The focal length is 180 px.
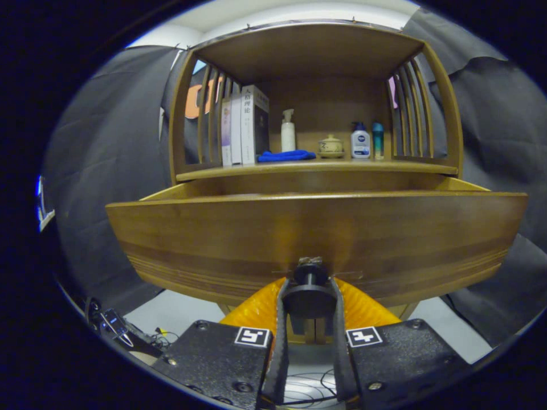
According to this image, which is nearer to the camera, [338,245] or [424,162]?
[338,245]

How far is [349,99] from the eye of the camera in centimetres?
47.9

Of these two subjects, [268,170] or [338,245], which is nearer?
[338,245]

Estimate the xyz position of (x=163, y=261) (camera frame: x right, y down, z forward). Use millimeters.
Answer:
(-130, 70, 171)

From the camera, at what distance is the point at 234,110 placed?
43.5cm

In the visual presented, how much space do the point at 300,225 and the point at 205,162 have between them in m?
0.378

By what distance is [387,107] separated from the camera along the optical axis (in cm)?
44.2

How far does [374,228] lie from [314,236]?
0.045 meters

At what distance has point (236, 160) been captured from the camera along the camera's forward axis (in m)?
0.485

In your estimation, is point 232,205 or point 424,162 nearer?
point 232,205

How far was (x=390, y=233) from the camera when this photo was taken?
11.6 cm

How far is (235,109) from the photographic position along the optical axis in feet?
1.424

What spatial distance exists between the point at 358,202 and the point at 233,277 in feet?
0.426

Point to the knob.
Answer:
(309,279)

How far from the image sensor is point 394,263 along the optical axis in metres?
0.121

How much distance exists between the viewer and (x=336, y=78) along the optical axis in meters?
0.459

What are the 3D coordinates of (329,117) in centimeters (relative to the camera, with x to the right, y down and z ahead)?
(16.9, -33.4, 52.0)

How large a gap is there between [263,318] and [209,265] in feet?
0.295
